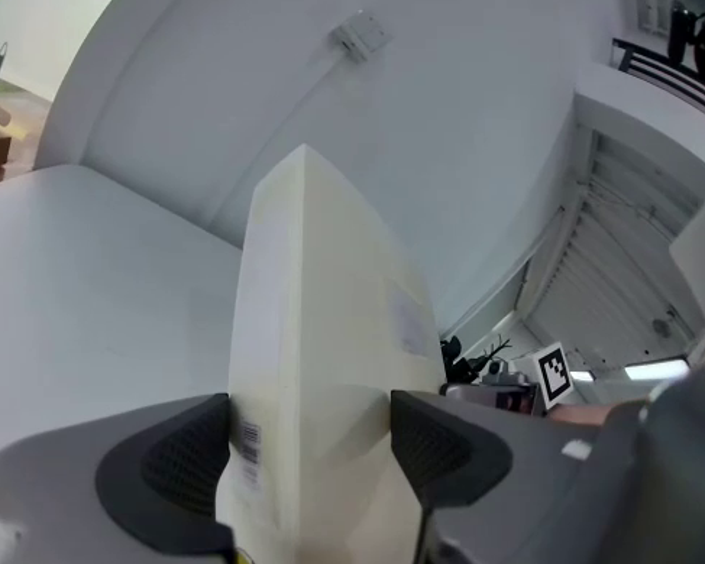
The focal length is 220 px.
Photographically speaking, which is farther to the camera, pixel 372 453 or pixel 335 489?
pixel 372 453

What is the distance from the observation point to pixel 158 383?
0.184 metres

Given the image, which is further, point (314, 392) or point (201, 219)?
point (201, 219)

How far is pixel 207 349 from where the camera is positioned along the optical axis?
0.259 metres

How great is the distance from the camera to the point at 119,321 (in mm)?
175

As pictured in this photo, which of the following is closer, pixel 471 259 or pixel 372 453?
pixel 372 453

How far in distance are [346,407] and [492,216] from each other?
3.887 ft

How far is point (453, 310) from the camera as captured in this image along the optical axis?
154.9 cm

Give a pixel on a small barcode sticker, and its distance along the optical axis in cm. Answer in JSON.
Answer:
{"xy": [246, 437], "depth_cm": 6.4}

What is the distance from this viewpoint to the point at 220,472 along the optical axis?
0.057 m

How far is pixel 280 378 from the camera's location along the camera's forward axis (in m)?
0.065

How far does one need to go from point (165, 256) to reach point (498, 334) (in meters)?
5.729

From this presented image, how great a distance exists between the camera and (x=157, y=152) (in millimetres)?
257

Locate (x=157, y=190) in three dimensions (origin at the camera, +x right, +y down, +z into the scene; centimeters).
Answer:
(-35.2, -17.7, 29.2)

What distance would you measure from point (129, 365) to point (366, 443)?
27.8 cm

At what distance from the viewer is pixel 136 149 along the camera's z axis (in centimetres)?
23.2

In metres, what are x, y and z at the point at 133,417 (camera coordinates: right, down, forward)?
(-0.061, 0.039, 0.037)

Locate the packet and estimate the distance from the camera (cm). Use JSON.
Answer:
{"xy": [324, 315], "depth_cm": 8.1}

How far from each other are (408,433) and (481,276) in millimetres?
1600
